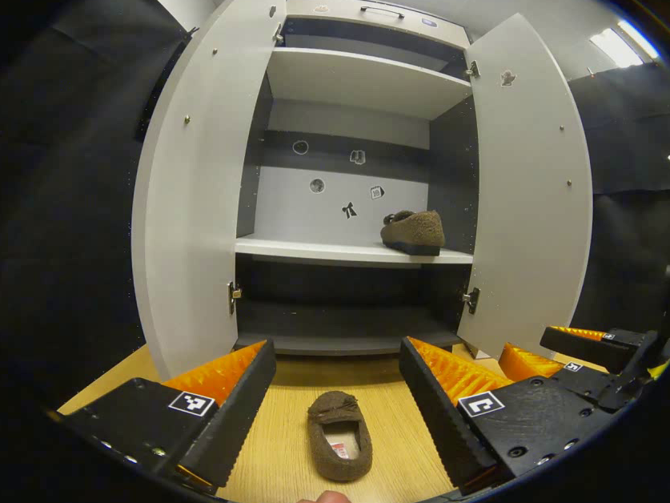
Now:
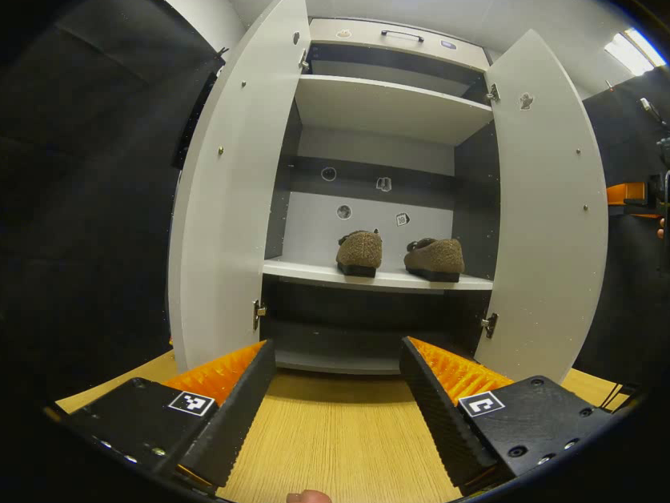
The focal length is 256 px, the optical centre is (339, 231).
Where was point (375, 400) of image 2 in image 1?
[362, 381]
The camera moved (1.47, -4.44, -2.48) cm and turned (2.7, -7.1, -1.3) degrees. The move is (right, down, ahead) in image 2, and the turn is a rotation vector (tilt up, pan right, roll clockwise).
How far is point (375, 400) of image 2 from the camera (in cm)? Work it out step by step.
Match in image 1: (362, 381)
Lens distortion: too large to triangulate
Estimated depth ≈ 44.4 cm
